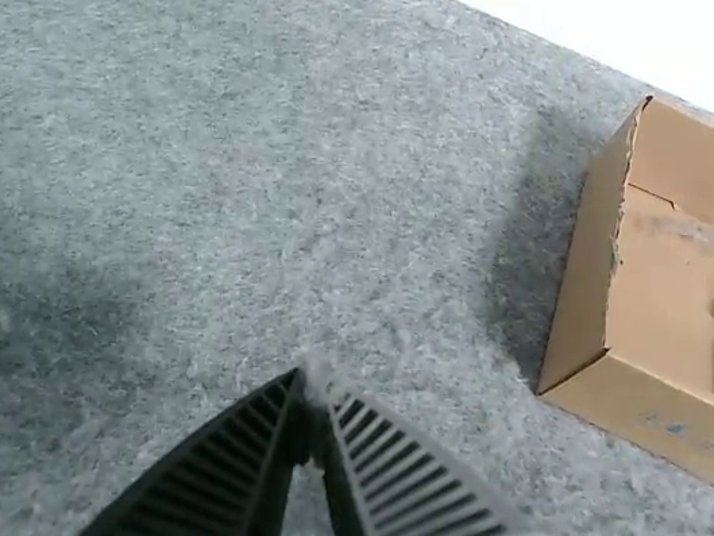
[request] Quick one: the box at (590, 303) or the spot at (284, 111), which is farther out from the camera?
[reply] the spot at (284, 111)
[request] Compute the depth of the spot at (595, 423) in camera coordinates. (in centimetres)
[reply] 25.3 centimetres
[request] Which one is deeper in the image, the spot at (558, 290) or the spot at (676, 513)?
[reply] the spot at (558, 290)
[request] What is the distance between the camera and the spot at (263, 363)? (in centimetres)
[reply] 23.7 centimetres
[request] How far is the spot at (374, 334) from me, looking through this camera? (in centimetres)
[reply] 25.4 centimetres
